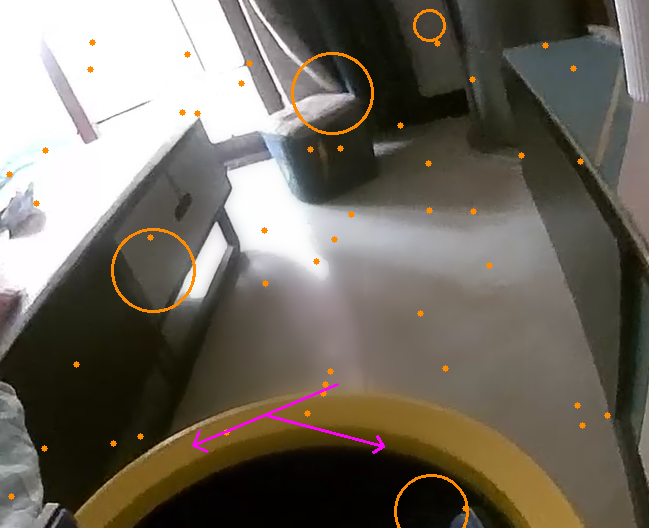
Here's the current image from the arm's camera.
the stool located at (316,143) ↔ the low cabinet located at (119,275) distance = 798 millimetres.
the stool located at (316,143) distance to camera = 1620 millimetres.
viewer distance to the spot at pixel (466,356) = 1023 millimetres.
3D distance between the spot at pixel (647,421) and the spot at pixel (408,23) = 1568 millimetres.
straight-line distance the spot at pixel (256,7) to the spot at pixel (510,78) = 980 millimetres.
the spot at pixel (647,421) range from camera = 519 millimetres.
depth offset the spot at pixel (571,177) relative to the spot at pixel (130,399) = -281 millimetres.
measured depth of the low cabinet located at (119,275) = 999 millimetres.
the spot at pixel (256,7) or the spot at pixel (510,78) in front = The spot at pixel (510,78).
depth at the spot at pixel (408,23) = 1771 millimetres.
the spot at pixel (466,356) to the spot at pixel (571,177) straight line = 443 millimetres.
